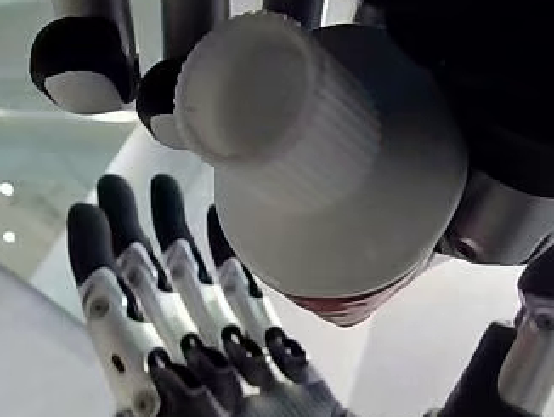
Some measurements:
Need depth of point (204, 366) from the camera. 15.3 cm
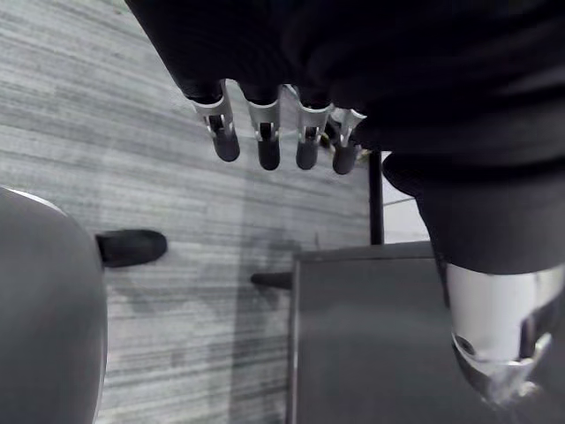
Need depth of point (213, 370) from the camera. 57.0 cm
